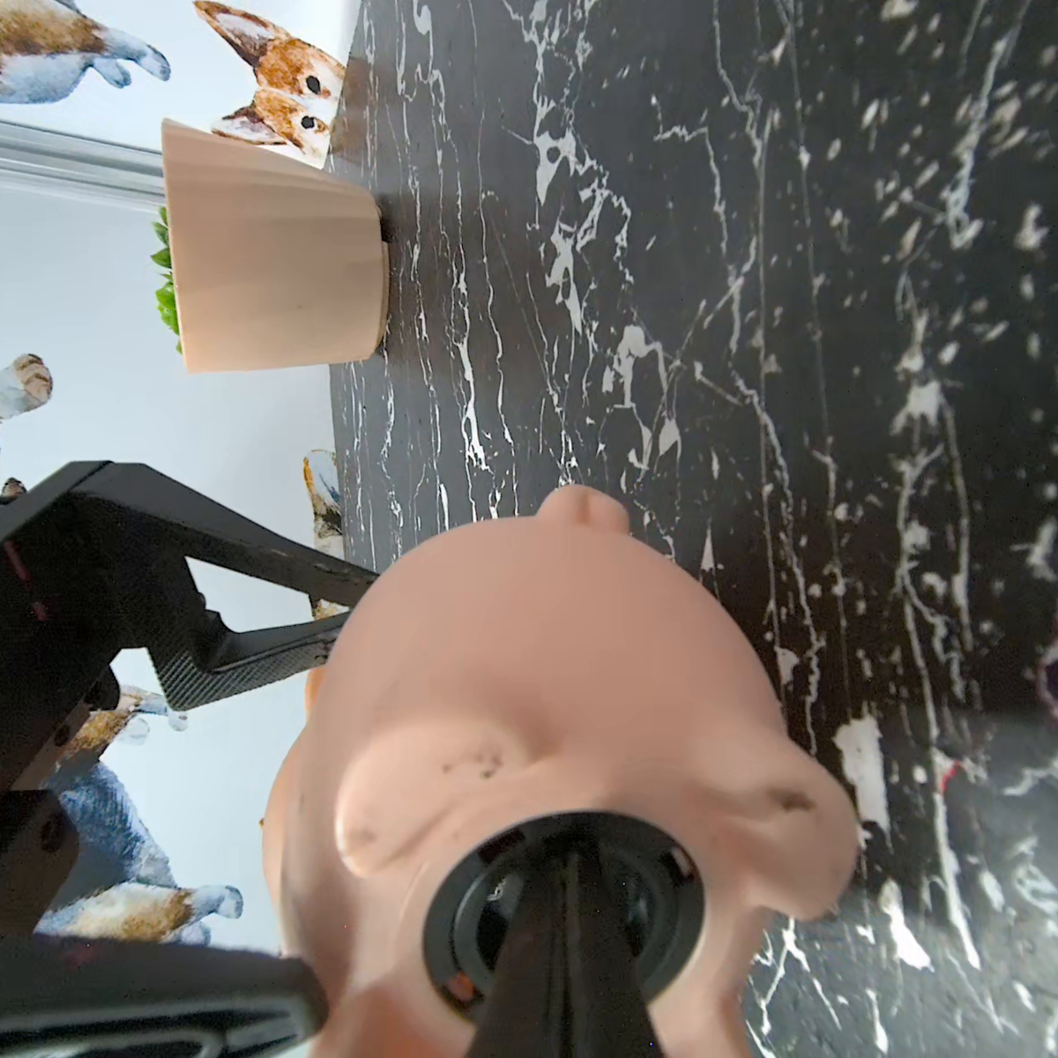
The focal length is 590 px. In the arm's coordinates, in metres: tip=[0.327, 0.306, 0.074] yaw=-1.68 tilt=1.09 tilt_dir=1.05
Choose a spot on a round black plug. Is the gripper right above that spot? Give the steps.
Round black plug: pixel (466, 909)
Where the gripper would land: (576, 874)
Error right in the image ~ 0.005 m, ignoring height (the point only appears left of the landing spot because of the viewpoint)
Error up in the image ~ 0.005 m, ignoring height (the point only appears below the landing spot because of the viewpoint)
Image right, in the arm's axes = (cos(yaw), sin(yaw)) = (cos(-1.68), sin(-1.68)) = (-0.109, -0.994)
Image up, in the arm's axes = (-sin(yaw), cos(yaw)) = (0.994, -0.109)
Move = error right * image right + error up * image up = 0.005 * (-0.109, -0.994) + 0.005 * (0.994, -0.109) = (0.004, -0.006) m
Target = tip + move = (0.327, 0.306) + (0.004, -0.006) = (0.331, 0.300) m
Length of the move = sqrt(0.004**2 + (-0.006)**2) = 0.007 m
Lined up (within 0.02 m)? 0.007 < 0.02, so yes
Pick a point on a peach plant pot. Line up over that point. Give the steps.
Peach plant pot: pixel (274, 254)
Where the gripper would land: (576, 874)
Error right in the image ~ -0.321 m
Error up in the image ~ 0.175 m
Image right, in the arm's axes = (cos(yaw), sin(yaw)) = (cos(-1.68), sin(-1.68)) = (-0.109, -0.994)
Image up, in the arm's axes = (-sin(yaw), cos(yaw)) = (0.994, -0.109)
Move = error right * image right + error up * image up = -0.321 * (-0.109, -0.994) + 0.175 * (0.994, -0.109) = (0.209, 0.300) m
Target = tip + move = (0.327, 0.306) + (0.209, 0.300) = (0.536, 0.606) m
Length of the move = sqrt(0.209**2 + 0.300**2) = 0.366 m
Lined up before the move (within 0.02 m)? 0.366 >= 0.02, so no
